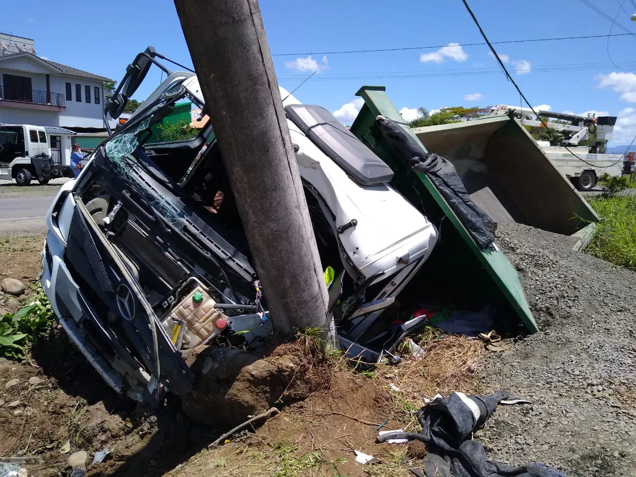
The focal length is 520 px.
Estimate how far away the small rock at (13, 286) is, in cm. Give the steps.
Endpoints: (1, 286), (25, 286)
Real size ~ 23.8 cm
Size in the image = 25 - 1 = 24 px
Depth = focal length * real size / size in the image = 520 * 23.8 / 24 = 515.7 cm
